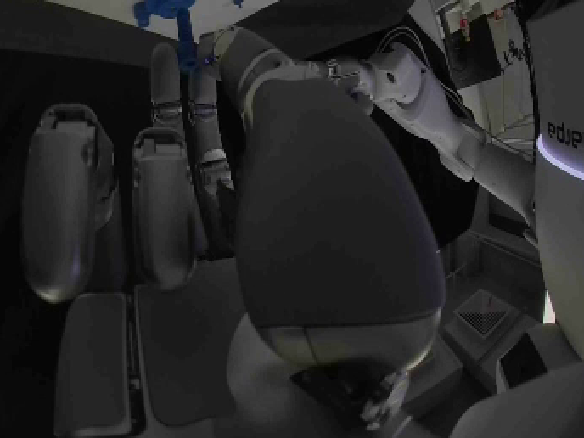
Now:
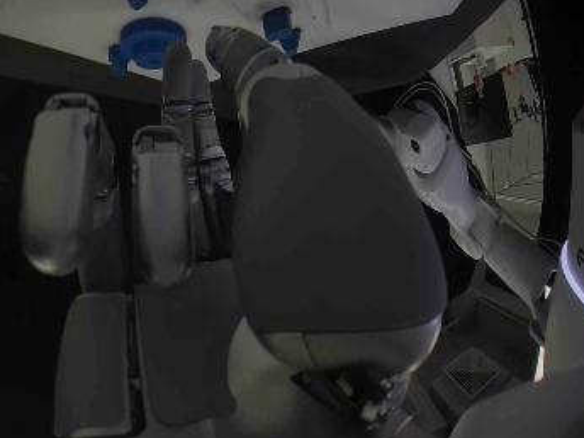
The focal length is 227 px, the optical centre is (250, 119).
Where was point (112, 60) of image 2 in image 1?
[137, 15]
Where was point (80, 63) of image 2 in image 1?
[106, 26]
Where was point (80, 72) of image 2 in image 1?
[104, 36]
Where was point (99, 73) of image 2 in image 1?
[120, 36]
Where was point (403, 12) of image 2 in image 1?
out of view
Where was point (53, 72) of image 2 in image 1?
[81, 39]
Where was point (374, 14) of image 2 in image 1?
out of view
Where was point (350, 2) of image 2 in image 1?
out of view
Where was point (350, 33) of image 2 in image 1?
out of view
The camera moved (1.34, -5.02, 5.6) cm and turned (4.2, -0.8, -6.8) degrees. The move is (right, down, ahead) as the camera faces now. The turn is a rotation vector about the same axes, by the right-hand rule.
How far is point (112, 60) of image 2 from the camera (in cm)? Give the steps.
In image 1: (137, 15)
Lens distortion: too large to triangulate
Depth by eye: about 18.6 cm
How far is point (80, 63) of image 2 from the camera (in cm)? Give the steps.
In image 1: (106, 26)
Lens distortion: too large to triangulate
Depth by eye: about 20.2 cm
